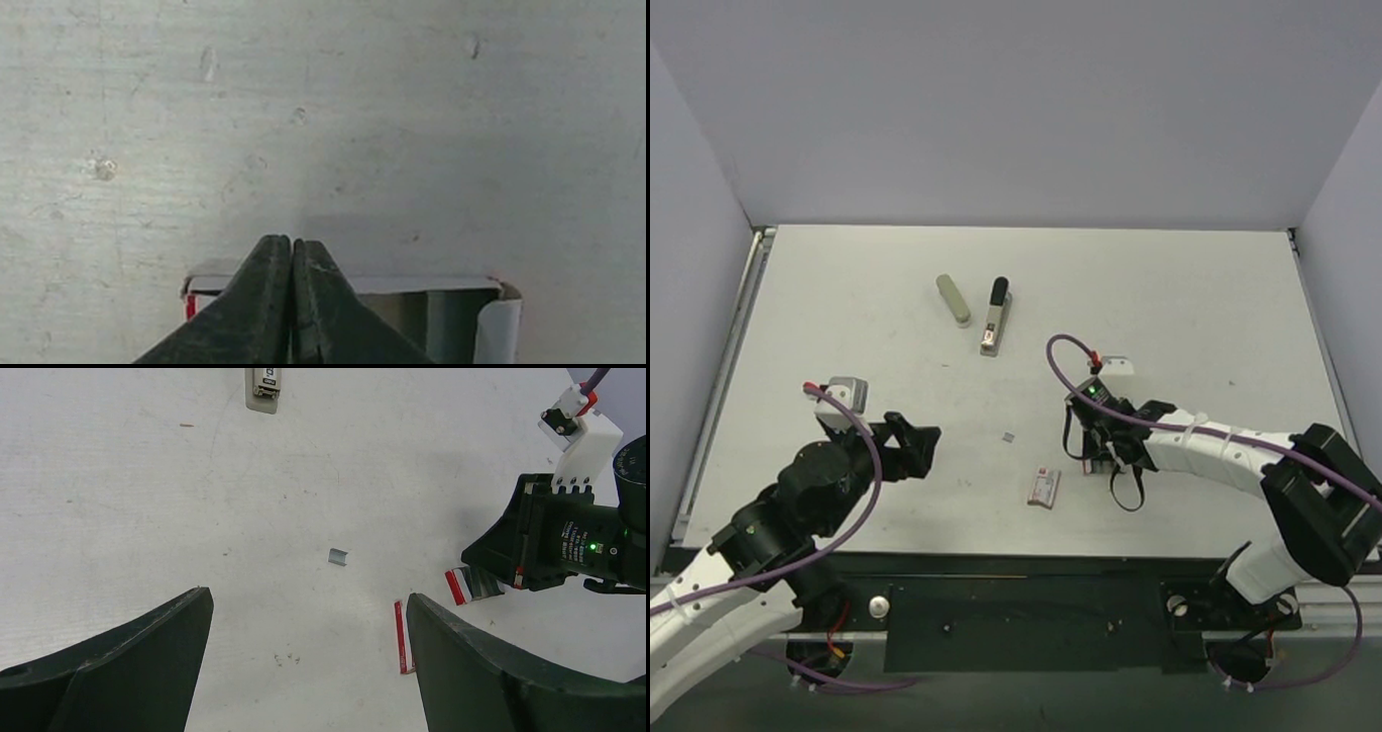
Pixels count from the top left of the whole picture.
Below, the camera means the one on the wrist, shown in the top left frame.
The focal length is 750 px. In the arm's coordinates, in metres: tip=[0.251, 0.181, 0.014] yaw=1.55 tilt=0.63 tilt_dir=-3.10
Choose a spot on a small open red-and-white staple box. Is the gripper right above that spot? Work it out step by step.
Small open red-and-white staple box: at (460, 311)
Spot straight below the gripper: (294, 233)
Error right in the image ≈ 0.035 m
Error up in the image ≈ -0.016 m
Image right, in the arm's axes = (cos(yaw), sin(yaw)) = (cos(1.55), sin(1.55)) = (0.021, 1.000)
Image up, in the arm's axes = (-sin(yaw), cos(yaw)) = (-1.000, 0.021)
Move = error right · image right + error up · image up = 0.035 · (0.021, 1.000) + (-0.016) · (-1.000, 0.021) = (0.017, 0.035) m
New position = tip + move = (0.251, 0.181) + (0.017, 0.035) = (0.268, 0.216) m
Length of the move = √(0.017² + 0.035²) = 0.039 m
Lined up (within 0.02 m)? 0.039 ≥ 0.02, so no
